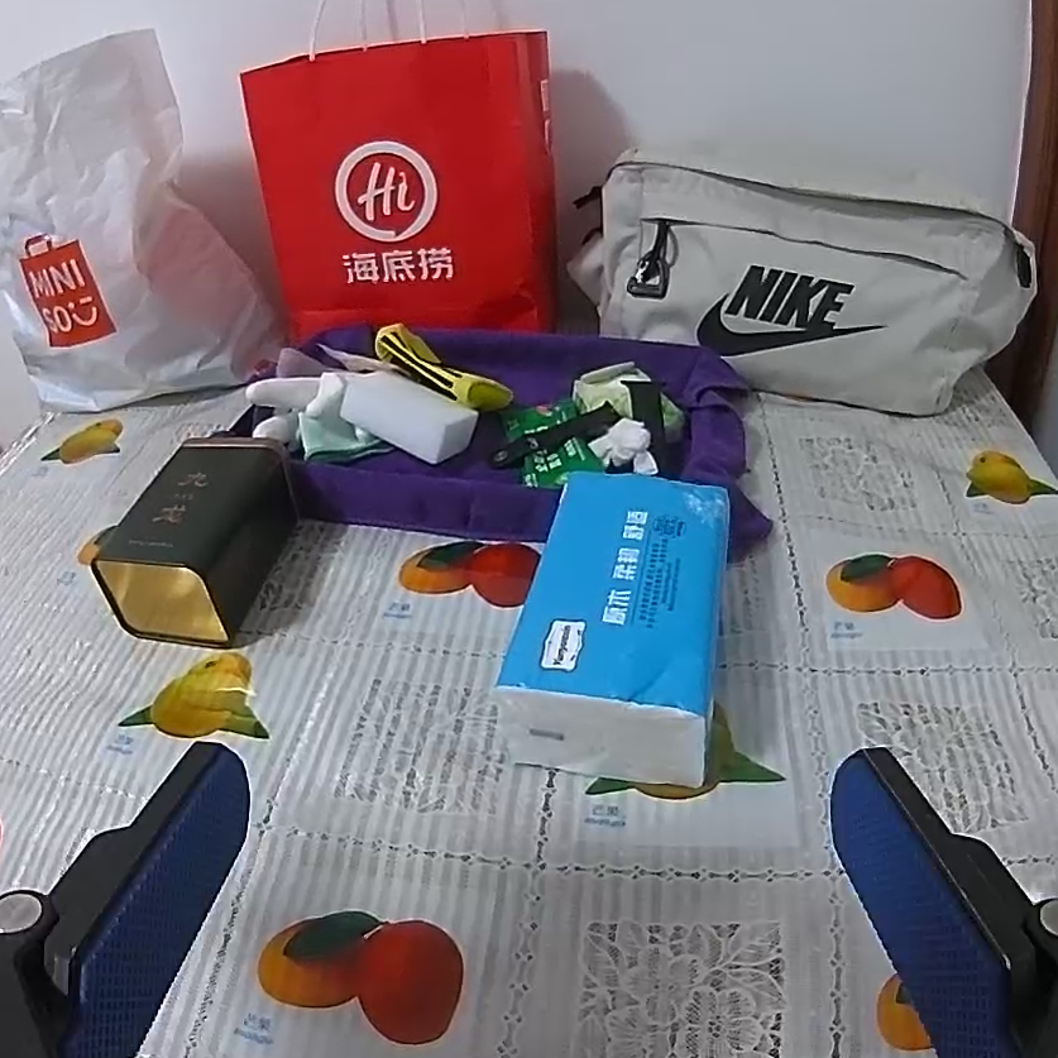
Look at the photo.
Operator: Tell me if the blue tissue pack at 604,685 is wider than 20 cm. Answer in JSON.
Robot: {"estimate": false}
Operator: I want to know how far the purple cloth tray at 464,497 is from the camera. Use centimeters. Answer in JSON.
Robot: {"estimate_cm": 45.8}
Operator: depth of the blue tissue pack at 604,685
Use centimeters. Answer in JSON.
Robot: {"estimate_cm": 30.8}
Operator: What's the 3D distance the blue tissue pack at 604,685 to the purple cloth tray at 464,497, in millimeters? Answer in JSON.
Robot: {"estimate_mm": 186}
